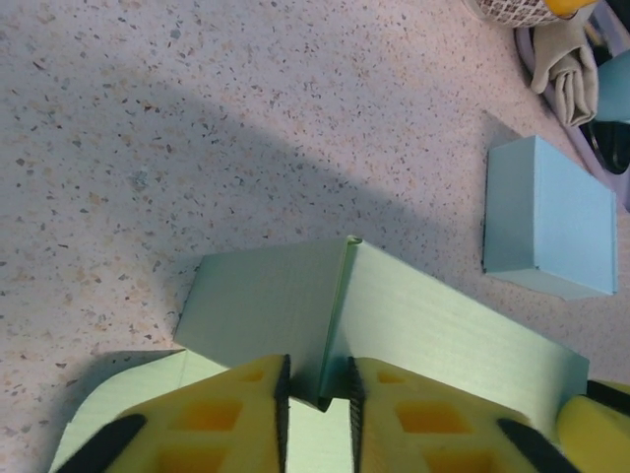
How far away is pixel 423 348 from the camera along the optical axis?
0.351ft

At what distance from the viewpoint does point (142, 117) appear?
0.16m

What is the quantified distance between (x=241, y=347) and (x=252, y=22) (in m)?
0.17

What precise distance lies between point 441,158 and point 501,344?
180 mm

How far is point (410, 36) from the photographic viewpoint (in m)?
0.27

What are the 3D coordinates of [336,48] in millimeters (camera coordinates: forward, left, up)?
(231, -13, 113)

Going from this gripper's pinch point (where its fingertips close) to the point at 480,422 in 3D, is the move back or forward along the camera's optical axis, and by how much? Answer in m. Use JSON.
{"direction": "back", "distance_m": 0.033}

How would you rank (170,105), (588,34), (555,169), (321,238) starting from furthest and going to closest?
(588,34)
(555,169)
(321,238)
(170,105)

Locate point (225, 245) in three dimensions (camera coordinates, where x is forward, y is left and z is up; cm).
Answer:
(18.1, 4.2, -0.5)

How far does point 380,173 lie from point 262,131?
85 mm

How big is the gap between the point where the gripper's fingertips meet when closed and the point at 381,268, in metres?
0.03

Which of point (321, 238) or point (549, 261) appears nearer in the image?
point (321, 238)

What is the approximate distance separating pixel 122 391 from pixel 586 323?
45.3 centimetres

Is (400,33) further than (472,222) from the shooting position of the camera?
No

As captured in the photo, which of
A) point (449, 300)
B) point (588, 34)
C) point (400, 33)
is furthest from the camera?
point (588, 34)

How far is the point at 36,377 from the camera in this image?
136mm

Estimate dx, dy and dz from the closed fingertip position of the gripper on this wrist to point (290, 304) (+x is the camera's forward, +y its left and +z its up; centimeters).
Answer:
(1.2, 0.8, 1.5)

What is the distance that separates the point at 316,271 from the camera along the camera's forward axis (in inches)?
3.97

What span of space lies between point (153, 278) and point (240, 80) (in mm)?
106

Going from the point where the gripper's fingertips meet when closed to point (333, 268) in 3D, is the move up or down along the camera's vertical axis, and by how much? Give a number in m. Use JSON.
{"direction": "up", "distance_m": 0.026}

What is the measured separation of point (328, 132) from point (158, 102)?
9.4 centimetres

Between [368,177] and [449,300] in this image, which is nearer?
[449,300]

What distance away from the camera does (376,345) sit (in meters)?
0.10

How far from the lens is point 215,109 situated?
0.18 m

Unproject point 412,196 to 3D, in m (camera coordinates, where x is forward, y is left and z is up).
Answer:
(0.261, -0.067, 0.027)

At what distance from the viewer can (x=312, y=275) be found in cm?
10.2

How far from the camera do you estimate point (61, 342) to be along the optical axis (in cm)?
14.1
